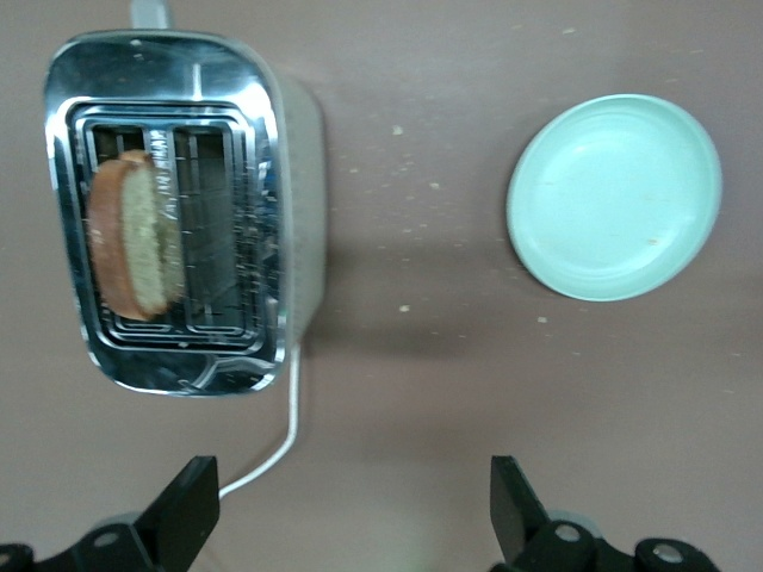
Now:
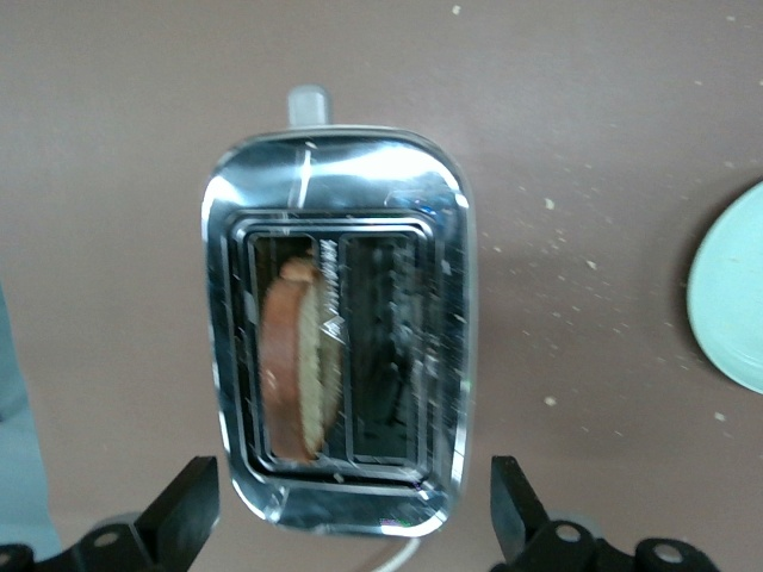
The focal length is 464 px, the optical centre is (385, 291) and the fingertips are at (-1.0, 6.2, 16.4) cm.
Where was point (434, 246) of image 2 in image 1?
[246, 136]
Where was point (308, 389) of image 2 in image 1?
[138, 252]
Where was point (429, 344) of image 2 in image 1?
[250, 223]
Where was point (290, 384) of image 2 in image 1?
[115, 242]
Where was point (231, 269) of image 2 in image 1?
[74, 156]
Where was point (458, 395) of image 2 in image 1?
[277, 266]
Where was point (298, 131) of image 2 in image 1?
[124, 30]
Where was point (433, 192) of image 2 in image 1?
[243, 89]
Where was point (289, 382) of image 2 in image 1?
[114, 241]
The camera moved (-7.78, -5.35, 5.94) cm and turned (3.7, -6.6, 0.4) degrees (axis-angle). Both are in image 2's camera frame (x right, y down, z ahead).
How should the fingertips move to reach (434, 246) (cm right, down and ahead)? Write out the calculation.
In image 1: (246, 136)
Lens distortion: small
With the camera's turn undone = (246, 136) rotated by (-3.7, 6.6, -0.4) degrees = (304, 173)
Parallax in x = 304 - 434 = -130 px
Pixels from centre = 304 - 385 = -81 px
Depth = (focal length × move right - pixels from centre × move ahead) / parallax = (464 × (-7.78) - (-81) × 5.94) / (-130) = (-3609.92 - (-481.14)) / (-130) = -3128.78 / (-130) = 24.1 cm
Right of the camera = (x - centre x) × depth / focal length = (434 - 385) × 24.1 / 464 = 2.5 cm
Down from the camera = (y - centre y) × depth / focal length = (246 - 291) × 24.1 / 464 = -2.3 cm
Offset = (right, down, depth) - fingertips = (2.5, -2.3, 24.1) - (-1.0, 6.2, 16.4) = (3.5, -8.5, 7.7) cm
Would the fingertips close on that exact spot? no
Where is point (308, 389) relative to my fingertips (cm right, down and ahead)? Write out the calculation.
In image 1: (138, 252)
Lens distortion: small
With the camera's turn undone = (138, 252) rotated by (-3.7, 6.6, -0.4) degrees = (203, 285)
Parallax in x = 203 - 308 = -105 px
Pixels from centre = 203 - 385 = -182 px
Depth = (focal length × move right - pixels from centre × move ahead) / parallax = (464 × (-7.78) - (-182) × 5.94) / (-105) = (-3609.92 - (-1081.08)) / (-105) = -2528.84 / (-105) = 24.1 cm
Right of the camera = (x - centre x) × depth / focal length = (308 - 385) × 24.1 / 464 = -4.0 cm
Down from the camera = (y - centre y) × depth / focal length = (389 - 291) × 24.1 / 464 = 5.1 cm
Offset = (right, down, depth) - fingertips = (-4.0, 5.1, 24.1) - (-1.0, 6.2, 16.4) = (-3.0, -1.1, 7.7) cm
Would the fingertips close on that exact spot? no
